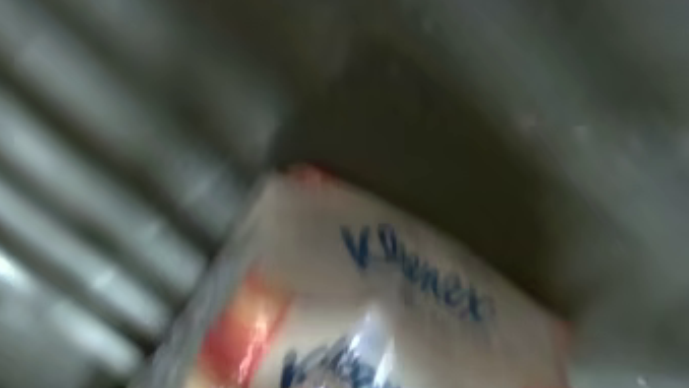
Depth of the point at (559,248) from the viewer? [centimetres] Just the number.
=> 10
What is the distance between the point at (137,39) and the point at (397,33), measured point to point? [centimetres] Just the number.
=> 3
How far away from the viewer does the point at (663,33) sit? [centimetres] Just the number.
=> 8
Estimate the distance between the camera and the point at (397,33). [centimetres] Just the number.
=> 9
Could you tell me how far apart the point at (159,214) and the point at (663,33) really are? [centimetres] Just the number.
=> 7
